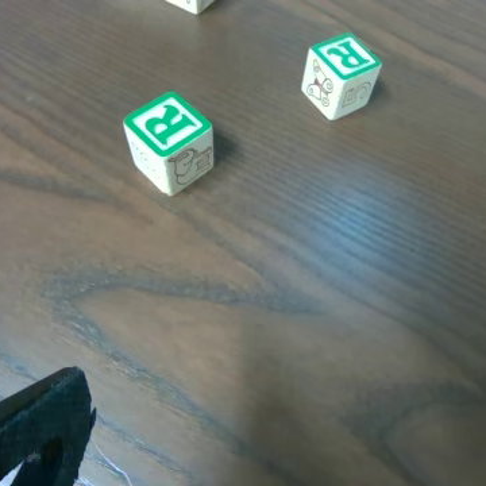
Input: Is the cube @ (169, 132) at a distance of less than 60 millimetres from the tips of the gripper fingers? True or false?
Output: false
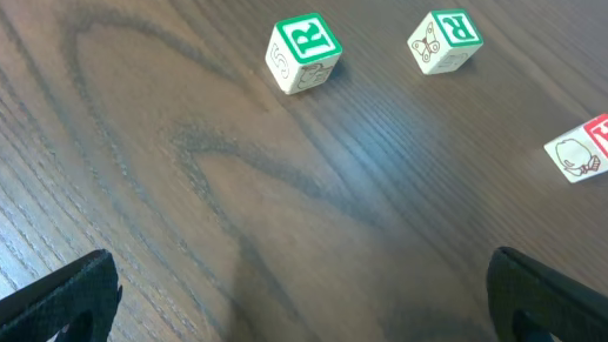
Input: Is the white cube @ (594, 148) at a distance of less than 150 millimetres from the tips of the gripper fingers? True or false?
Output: false
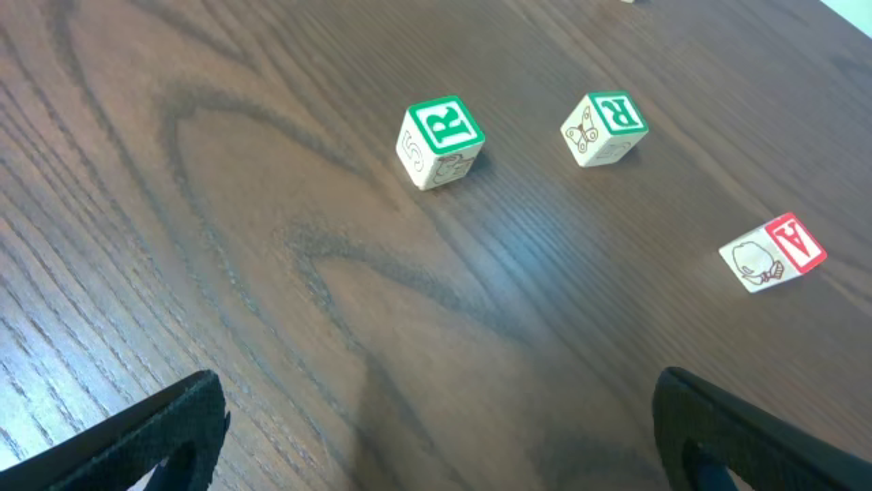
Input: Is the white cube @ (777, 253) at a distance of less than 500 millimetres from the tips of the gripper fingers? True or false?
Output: true
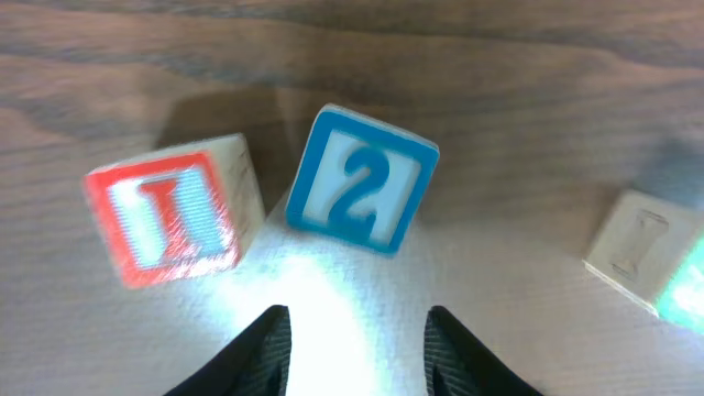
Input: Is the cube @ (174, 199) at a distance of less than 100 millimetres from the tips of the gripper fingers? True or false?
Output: true
